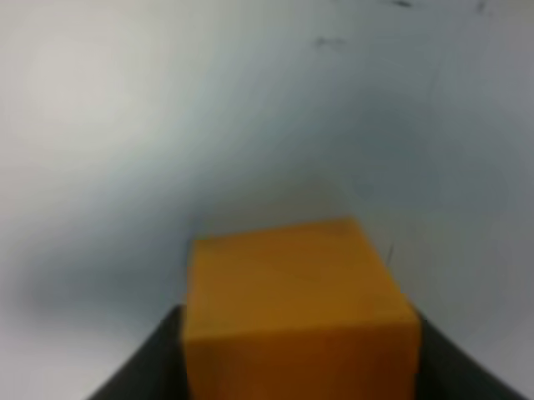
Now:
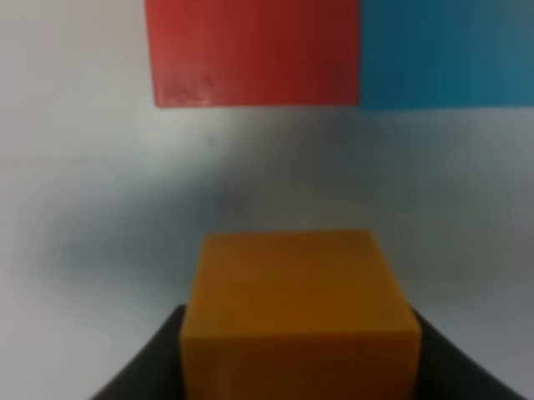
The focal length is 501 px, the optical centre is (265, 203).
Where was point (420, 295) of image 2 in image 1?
out of view
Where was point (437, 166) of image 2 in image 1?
out of view
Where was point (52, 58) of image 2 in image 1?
out of view
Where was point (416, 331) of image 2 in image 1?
on the gripper
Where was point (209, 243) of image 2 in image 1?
moved
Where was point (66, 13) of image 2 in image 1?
out of view
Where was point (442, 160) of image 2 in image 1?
out of view
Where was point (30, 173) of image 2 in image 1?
out of view
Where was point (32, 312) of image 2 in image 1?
out of view
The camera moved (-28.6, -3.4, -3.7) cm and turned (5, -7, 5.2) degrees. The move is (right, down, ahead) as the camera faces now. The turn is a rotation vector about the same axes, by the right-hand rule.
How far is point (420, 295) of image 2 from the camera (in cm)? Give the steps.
Match in image 1: out of view, so can't triangulate
Depth ≈ 15.0 cm
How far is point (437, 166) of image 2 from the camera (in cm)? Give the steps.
Match in image 1: out of view, so can't triangulate
Depth ≈ 14.0 cm
